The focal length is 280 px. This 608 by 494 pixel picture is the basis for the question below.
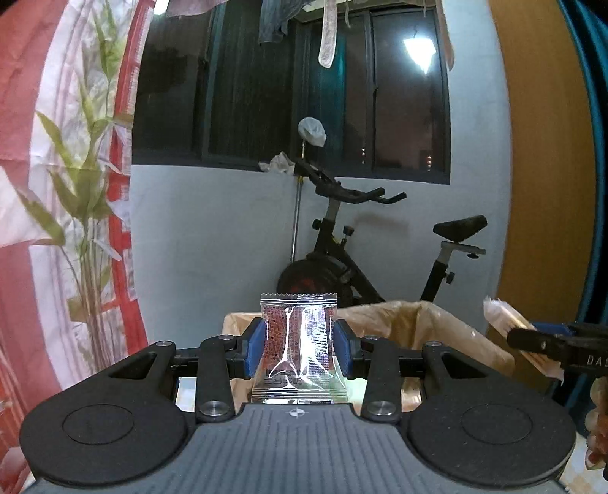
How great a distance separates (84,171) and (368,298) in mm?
1220

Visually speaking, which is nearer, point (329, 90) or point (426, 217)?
point (426, 217)

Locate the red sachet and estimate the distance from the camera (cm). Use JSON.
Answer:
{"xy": [298, 350], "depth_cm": 13.1}

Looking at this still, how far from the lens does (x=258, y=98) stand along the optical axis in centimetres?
157.7

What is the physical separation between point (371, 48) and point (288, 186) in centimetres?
112.0

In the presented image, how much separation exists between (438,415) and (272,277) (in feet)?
5.409

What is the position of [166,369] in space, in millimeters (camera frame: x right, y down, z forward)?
(-40, 35, 76)

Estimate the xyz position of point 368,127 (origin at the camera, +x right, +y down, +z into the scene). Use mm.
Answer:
(442, -803, 1600)

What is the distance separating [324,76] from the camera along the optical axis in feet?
5.761

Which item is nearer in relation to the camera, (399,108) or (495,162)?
(495,162)

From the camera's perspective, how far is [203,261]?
1268 mm

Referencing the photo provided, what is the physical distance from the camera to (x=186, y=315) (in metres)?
1.211

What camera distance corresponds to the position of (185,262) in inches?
46.59

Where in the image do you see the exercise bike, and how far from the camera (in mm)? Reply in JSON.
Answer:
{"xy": [323, 273], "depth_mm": 1426}

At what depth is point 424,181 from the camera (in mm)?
1373

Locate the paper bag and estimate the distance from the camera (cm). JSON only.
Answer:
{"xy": [429, 327], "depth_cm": 37.6}

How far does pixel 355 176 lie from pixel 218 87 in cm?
96.0

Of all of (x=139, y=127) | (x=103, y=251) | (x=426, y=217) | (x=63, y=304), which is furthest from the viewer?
(x=426, y=217)

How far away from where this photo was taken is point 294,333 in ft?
0.444

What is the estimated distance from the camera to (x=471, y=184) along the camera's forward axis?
1187 millimetres
